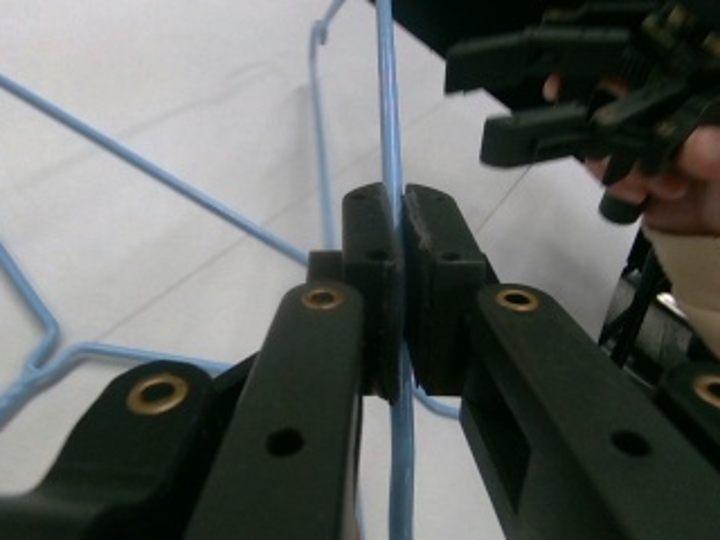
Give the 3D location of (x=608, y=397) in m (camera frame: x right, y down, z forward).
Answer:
(0.030, 0.015, 0.059)

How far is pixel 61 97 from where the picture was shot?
0.263m

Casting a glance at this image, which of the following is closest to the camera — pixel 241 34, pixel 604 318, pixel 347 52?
pixel 604 318

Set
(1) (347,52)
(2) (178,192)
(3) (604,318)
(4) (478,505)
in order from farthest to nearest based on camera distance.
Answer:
(1) (347,52) → (3) (604,318) → (2) (178,192) → (4) (478,505)

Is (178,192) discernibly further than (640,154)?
Yes

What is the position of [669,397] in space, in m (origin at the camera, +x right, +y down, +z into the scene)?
(0.039, 0.016, 0.062)

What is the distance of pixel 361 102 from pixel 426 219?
0.979 feet

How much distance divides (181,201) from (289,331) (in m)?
0.207

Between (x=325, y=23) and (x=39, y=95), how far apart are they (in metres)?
0.242

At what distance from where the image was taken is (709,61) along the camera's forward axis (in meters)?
0.201

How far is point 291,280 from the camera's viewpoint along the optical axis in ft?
0.834

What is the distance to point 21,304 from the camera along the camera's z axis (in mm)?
195

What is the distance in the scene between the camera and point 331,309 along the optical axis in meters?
0.077

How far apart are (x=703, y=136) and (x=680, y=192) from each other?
0.057 meters

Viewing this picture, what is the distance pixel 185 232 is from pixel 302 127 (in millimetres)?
125

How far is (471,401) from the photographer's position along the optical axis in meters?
0.086

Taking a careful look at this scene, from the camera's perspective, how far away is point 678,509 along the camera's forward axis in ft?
0.148

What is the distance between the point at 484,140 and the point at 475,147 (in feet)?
0.632

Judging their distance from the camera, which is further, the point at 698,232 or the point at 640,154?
the point at 698,232

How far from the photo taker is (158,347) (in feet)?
0.681

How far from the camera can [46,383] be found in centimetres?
18.2

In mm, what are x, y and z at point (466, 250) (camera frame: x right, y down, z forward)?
(19, -3, 89)

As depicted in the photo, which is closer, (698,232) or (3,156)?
(3,156)
